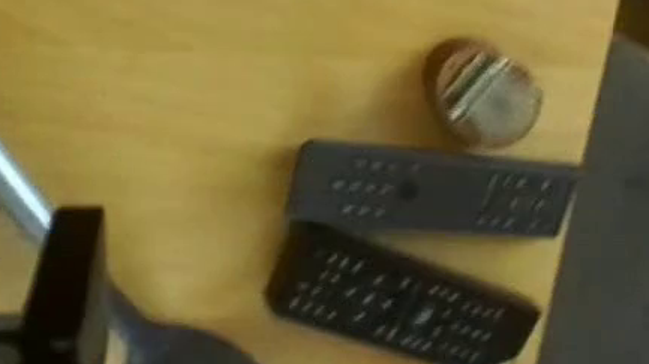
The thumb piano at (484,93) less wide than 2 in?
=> nope
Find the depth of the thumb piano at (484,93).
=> 55.1 cm, roughly.
